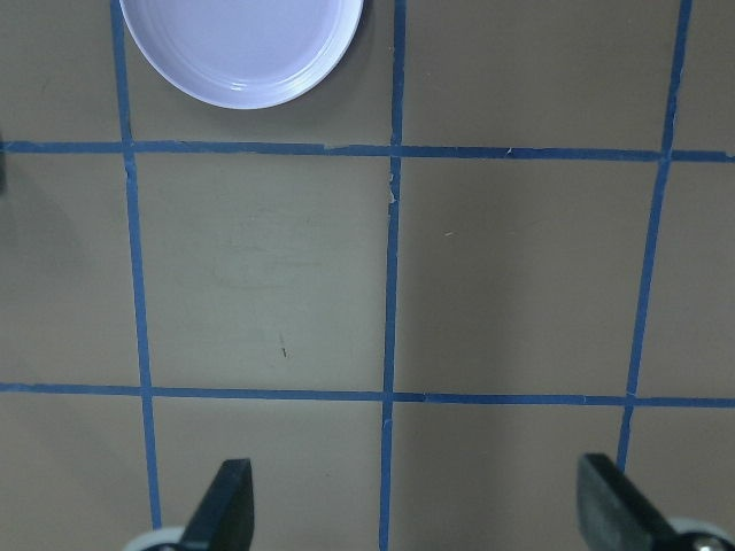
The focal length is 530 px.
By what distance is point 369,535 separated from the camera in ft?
1.868

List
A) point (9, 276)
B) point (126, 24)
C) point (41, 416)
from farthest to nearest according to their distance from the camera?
1. point (41, 416)
2. point (9, 276)
3. point (126, 24)

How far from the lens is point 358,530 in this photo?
568 millimetres

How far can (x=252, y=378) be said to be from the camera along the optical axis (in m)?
0.531

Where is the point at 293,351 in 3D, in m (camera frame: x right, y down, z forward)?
(-0.076, 0.073, 0.524)

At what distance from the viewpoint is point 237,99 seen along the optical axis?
0.449m

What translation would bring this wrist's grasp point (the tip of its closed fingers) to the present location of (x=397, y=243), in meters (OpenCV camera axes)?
(0.013, -0.089, 0.338)

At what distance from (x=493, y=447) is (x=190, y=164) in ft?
1.325

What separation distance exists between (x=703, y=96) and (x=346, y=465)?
0.482 metres

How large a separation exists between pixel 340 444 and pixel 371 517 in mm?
90

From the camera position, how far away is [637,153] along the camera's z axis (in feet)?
1.565

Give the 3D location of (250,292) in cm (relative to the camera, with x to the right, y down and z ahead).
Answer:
(-11.5, 1.4, 51.1)

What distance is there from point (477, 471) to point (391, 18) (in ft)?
1.449

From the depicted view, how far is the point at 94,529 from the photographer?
1.879ft

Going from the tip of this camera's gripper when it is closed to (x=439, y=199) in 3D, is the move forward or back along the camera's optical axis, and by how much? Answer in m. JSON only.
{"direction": "forward", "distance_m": 0.328}

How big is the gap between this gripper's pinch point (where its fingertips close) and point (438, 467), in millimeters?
418

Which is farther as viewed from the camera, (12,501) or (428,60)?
(12,501)

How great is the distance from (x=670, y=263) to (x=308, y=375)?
362mm

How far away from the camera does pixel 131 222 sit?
49.7cm

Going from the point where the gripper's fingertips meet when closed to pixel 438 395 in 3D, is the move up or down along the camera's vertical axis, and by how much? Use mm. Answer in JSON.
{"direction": "down", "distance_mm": 60}

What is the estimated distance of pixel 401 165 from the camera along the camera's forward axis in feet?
1.582

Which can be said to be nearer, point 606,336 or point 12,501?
point 606,336

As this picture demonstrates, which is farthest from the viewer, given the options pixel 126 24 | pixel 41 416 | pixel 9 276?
pixel 41 416

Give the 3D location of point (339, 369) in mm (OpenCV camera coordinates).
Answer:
(-31, 91, 527)

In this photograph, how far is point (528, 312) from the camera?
1.678ft

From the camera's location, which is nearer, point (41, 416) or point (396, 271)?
point (396, 271)

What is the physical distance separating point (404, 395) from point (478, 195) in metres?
0.208
